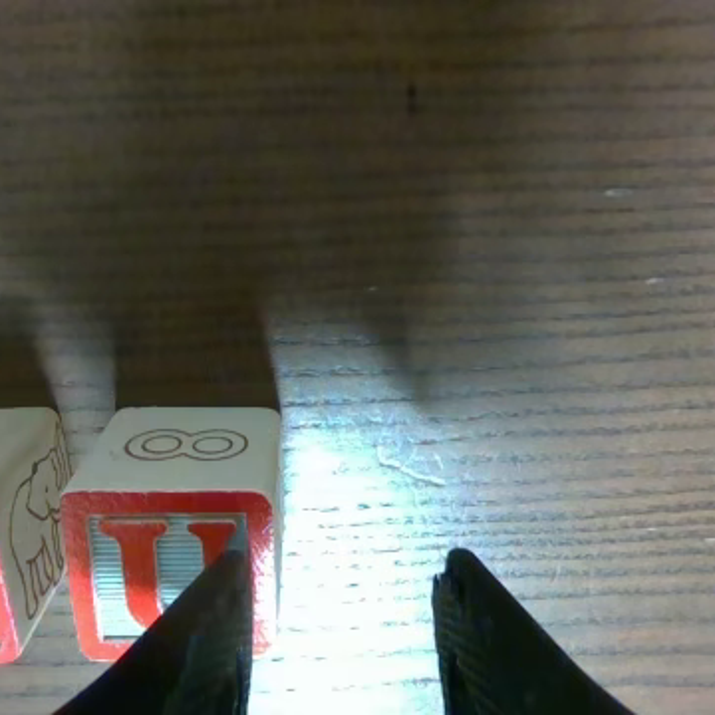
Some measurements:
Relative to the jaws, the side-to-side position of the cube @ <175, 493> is 22 mm left.
